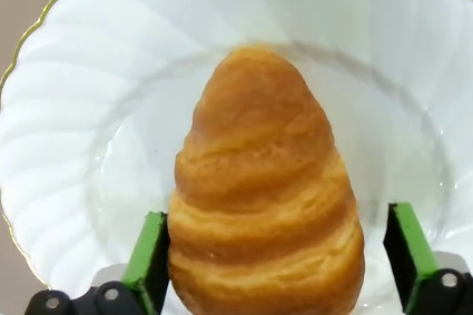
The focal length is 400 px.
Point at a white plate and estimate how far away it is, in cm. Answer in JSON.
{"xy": [69, 57], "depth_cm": 11.9}
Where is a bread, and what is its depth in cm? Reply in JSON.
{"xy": [266, 202], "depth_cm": 10.7}
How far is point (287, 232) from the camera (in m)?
0.107
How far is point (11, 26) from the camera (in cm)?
12.7
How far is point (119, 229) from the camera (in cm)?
15.3
